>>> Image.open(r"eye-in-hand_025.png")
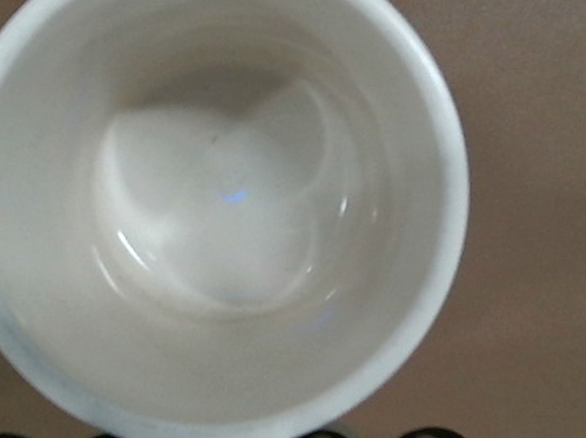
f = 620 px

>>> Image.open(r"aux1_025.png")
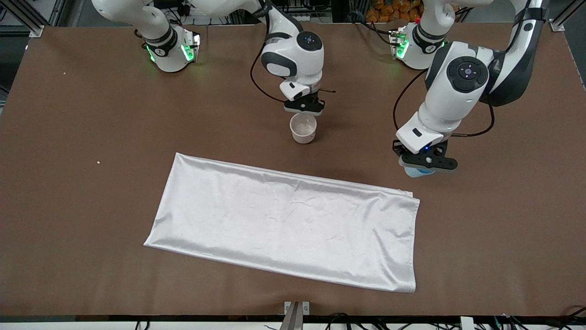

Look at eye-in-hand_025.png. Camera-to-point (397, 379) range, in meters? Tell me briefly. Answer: Around 0.219 meters.
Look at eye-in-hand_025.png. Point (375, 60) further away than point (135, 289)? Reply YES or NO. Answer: NO.
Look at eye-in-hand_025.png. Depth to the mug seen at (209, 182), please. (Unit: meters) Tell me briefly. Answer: About 0.175 meters from the camera.
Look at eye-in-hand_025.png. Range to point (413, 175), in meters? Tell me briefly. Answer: Around 0.131 meters.
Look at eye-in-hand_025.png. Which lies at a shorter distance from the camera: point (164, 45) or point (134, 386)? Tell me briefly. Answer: Point (134, 386), it seems.
